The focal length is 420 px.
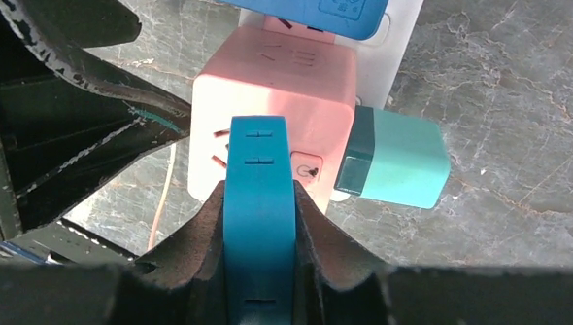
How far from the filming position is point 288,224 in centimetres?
9.5

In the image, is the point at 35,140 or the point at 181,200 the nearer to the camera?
the point at 35,140

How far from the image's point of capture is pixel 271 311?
0.102 m

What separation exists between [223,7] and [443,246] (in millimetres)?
212

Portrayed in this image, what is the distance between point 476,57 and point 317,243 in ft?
0.567

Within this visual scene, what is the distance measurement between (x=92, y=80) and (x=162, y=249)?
0.051 meters

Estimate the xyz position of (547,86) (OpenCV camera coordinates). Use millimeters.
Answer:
(136, -40, 222)

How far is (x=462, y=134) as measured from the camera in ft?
0.802

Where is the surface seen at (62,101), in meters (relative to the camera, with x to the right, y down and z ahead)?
(-0.066, -0.018, 0.118)

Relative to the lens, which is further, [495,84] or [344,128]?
[495,84]

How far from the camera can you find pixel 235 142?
11.3 centimetres

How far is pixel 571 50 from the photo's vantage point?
0.210 metres

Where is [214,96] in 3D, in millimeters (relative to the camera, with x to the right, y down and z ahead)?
(-26, -24, 150)

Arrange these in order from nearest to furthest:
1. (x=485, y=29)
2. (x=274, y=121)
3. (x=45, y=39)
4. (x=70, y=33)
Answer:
(x=45, y=39), (x=274, y=121), (x=70, y=33), (x=485, y=29)

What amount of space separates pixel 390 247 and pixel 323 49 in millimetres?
171

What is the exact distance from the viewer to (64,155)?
131 millimetres

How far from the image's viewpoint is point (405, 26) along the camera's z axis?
7.41 inches

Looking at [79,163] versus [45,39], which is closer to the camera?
[45,39]

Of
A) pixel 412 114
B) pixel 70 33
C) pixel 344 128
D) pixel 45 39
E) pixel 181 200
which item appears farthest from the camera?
pixel 181 200

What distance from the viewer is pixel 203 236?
93 mm

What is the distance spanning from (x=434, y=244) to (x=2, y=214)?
10.15 inches

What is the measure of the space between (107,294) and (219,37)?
212mm

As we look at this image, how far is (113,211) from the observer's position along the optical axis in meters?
0.321
